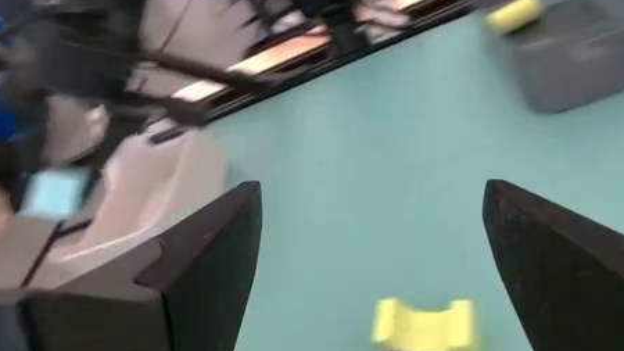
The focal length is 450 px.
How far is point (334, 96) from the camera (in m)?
0.583
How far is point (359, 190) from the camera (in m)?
0.435
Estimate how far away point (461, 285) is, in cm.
31.9
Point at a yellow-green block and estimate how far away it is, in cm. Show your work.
Position in the image: (426, 325)
Opposite edges: (372, 332), (476, 332)
Span in the image = 476 - 372 = 104 px
Actual span: about 6.5 cm
Depth = focal length * actual span / span in the image = 450 * 6.5 / 104 = 28.1 cm
